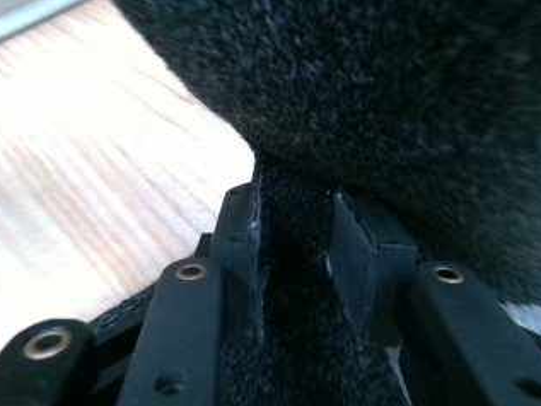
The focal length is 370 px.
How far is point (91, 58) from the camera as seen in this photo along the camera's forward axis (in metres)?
0.208

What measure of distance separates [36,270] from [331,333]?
11.5 cm

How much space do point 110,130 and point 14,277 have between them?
0.078 meters

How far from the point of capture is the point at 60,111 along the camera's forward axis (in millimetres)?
187

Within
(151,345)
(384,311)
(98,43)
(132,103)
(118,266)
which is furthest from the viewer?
(98,43)

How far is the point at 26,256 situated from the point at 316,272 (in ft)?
0.376

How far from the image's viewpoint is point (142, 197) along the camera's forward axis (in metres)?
0.160

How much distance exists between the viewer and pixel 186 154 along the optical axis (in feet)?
0.563

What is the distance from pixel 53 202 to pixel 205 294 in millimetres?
126

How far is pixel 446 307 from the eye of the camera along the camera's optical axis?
0.203ft

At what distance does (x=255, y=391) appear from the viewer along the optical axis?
0.099 metres

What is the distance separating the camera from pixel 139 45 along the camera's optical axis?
21.4 centimetres

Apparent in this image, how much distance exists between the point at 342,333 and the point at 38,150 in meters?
0.159

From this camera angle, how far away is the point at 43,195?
0.526ft

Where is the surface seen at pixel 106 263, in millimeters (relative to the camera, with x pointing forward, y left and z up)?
(144, 64, -24)

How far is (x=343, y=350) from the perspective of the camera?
103mm

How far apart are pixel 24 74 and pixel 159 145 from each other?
3.87 inches

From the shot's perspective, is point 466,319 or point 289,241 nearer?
point 466,319

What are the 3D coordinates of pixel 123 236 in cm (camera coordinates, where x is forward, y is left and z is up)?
(15.0, 6.0, -1.4)

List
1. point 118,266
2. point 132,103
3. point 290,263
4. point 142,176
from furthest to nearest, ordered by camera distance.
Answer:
1. point 132,103
2. point 142,176
3. point 118,266
4. point 290,263

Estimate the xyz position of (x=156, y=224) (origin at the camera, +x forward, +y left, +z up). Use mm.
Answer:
(153, 47, -9)

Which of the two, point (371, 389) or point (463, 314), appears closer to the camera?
point (463, 314)
